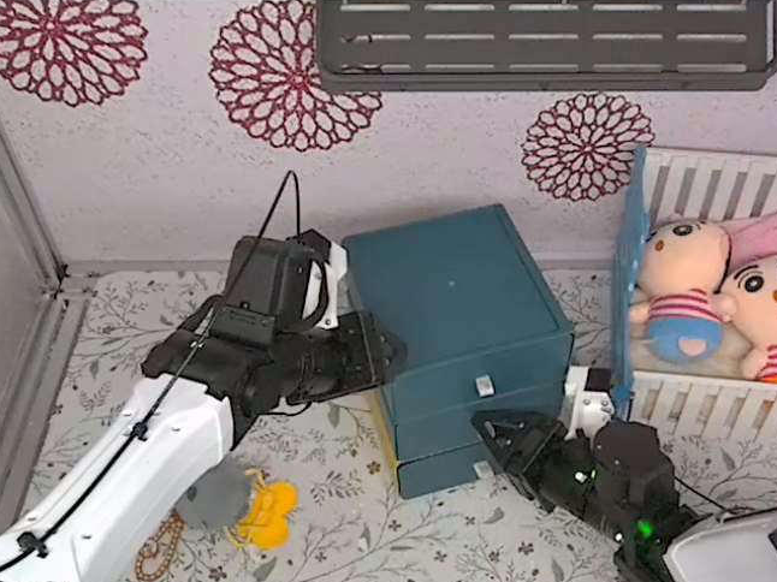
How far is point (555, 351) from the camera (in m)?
0.88
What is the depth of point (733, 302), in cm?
101.6
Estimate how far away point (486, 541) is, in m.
0.98
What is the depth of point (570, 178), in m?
1.19
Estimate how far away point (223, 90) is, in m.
1.08
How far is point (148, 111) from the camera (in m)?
1.09
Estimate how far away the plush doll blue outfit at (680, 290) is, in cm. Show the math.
Real size ≈ 17.3 cm
Edge pixels: (674, 362), (687, 219)
Size in pixels = √((687 - 674)² + (362 - 219)²) = 144 px
Focal length ≈ 900 px
Distance = focal length × real size / size in pixels = 900 × 17.3 / 144 = 108.1 cm
